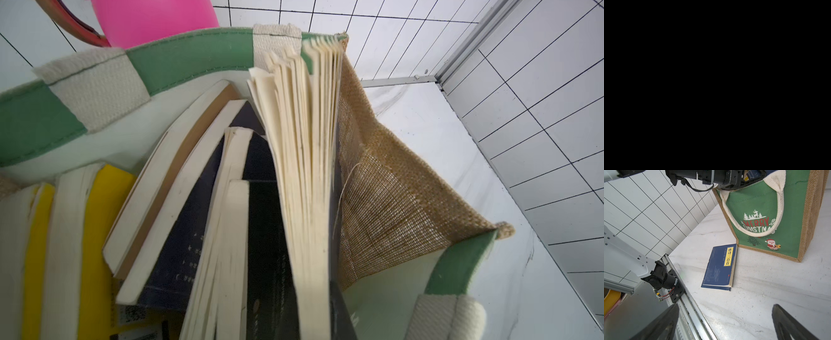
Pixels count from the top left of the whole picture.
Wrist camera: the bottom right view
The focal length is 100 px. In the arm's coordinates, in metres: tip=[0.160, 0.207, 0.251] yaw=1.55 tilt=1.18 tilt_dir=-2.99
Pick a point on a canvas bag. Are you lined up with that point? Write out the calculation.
Canvas bag: at (784, 206)
Where the gripper would land if it went straight down: (758, 327)
Error right in the image ≈ 0.123 m
Error up in the image ≈ 0.198 m
Image right, in the arm's axes = (cos(yaw), sin(yaw)) = (cos(1.55), sin(1.55)) = (0.021, 1.000)
Image up, in the arm's axes = (-sin(yaw), cos(yaw)) = (-1.000, 0.021)
Move = error right × image right + error up × image up = 0.123 × (0.021, 1.000) + 0.198 × (-1.000, 0.021) = (-0.195, 0.127) m
New position = tip + move = (0.160, 0.207) + (-0.195, 0.127) = (-0.035, 0.334) m
Length of the move = √((-0.195)² + 0.127²) = 0.233 m
Lined up (within 0.02 m)? 0.233 ≥ 0.02, so no
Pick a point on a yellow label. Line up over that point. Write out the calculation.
Yellow label: at (728, 256)
Where the gripper would land if it went straight down: (758, 327)
Error right in the image ≈ -0.073 m
Error up in the image ≈ 0.234 m
Image right, in the arm's axes = (cos(yaw), sin(yaw)) = (cos(1.55), sin(1.55)) = (0.021, 1.000)
Image up, in the arm's axes = (-sin(yaw), cos(yaw)) = (-1.000, 0.021)
Move = error right × image right + error up × image up = -0.073 × (0.021, 1.000) + 0.234 × (-1.000, 0.021) = (-0.236, -0.068) m
New position = tip + move = (0.160, 0.207) + (-0.236, -0.068) = (-0.076, 0.139) m
Length of the move = √((-0.236)² + (-0.068)²) = 0.246 m
Lined up before moving (within 0.02 m)? 0.246 ≥ 0.02, so no
